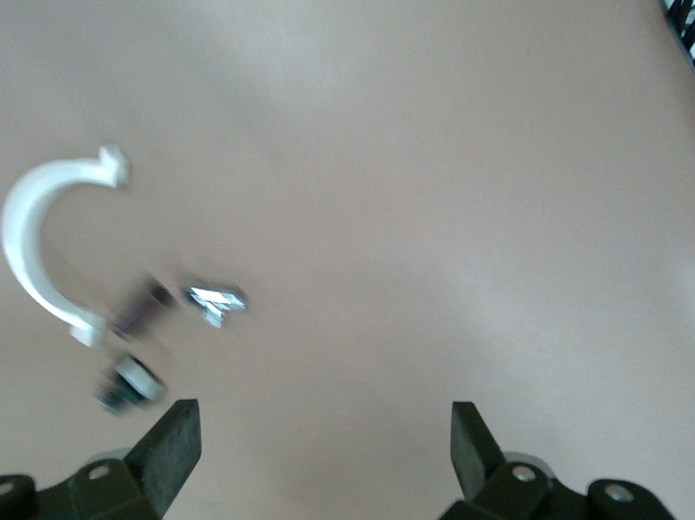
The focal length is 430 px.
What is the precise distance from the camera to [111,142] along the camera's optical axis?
0.422 metres

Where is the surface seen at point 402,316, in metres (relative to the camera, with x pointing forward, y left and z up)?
(0.458, -0.059, -0.061)

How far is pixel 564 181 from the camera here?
0.424m

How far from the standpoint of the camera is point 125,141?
16.60 inches

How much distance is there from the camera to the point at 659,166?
418mm

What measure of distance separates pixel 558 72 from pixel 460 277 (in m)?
0.218

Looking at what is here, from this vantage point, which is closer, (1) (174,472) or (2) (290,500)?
(1) (174,472)

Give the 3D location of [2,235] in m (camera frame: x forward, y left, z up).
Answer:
(0.441, 0.355, 0.026)

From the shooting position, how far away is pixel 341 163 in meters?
0.424

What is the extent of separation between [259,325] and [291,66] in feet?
0.865

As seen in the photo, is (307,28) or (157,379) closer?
(307,28)

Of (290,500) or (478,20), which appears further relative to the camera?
(290,500)

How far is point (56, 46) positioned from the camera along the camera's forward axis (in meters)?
0.404

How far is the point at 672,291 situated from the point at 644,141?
163mm

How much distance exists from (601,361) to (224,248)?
0.428 m

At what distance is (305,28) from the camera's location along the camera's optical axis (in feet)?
1.304

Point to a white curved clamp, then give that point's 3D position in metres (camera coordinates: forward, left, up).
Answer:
(22,231), at (0.424, 0.322, 0.028)

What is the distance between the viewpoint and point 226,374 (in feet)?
1.557
